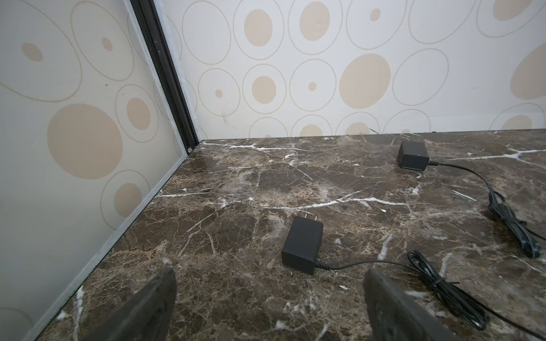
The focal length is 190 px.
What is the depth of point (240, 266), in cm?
21.7
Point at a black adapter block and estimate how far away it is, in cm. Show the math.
Pixel: (300, 249)
Endpoints: (285, 240), (318, 249)
Span in pixels = sqrt((318 - 285)^2 + (249 - 240)^2) = 34 px
True span: about 3.5 cm
Distance = focal length * true span / span in pixels = 190 * 3.5 / 34 = 19.6 cm
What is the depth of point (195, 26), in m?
0.40
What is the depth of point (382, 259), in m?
0.21
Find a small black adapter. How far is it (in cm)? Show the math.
Pixel: (412, 159)
Endpoints: (411, 169), (416, 141)
Span in pixels = sqrt((416 - 411)^2 + (169 - 141)^2) = 28 px
True span: about 5.0 cm
Distance = focal length * true span / span in pixels = 190 * 5.0 / 28 = 33.9 cm
